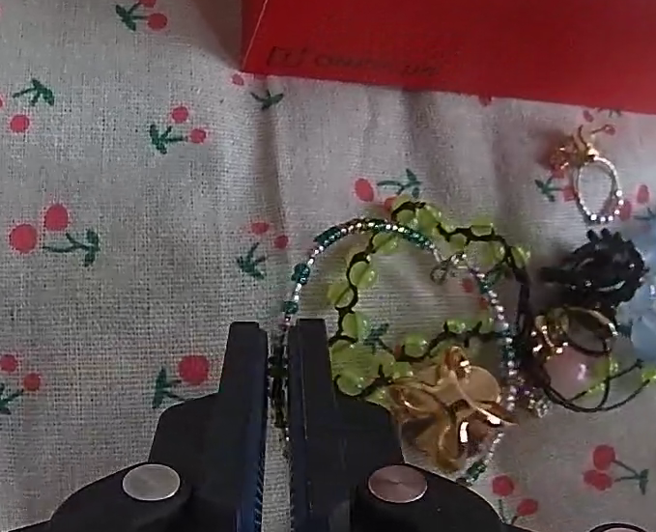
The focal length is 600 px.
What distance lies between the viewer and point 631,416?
0.170 meters

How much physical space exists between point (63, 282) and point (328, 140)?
69 mm

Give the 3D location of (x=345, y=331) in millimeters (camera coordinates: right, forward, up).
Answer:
(4, 154, -14)

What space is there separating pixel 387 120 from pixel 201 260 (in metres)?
0.060

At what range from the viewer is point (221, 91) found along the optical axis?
158 millimetres

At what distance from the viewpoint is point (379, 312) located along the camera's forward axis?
0.159 metres

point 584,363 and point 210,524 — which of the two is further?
point 584,363

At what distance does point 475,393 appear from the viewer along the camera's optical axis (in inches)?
5.87

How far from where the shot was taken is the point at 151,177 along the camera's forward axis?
150 mm

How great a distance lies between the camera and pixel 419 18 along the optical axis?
14.5cm

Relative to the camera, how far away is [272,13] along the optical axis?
0.461ft

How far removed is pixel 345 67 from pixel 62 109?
66 millimetres

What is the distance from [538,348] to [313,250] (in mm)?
60

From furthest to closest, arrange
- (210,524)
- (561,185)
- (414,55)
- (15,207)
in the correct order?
(561,185), (414,55), (15,207), (210,524)

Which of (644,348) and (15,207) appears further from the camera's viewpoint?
(644,348)

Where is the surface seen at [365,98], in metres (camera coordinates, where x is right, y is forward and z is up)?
(0.010, 0.172, 0.041)

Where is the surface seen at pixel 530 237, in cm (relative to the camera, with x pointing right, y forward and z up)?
(5.2, 17.6, 0.6)

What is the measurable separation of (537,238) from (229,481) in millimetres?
117

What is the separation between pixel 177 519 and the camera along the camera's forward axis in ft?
0.260

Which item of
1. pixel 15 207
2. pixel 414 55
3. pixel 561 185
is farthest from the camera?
pixel 561 185

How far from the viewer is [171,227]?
5.82 inches

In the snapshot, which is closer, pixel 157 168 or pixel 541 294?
pixel 157 168

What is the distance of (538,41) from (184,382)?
0.360 ft
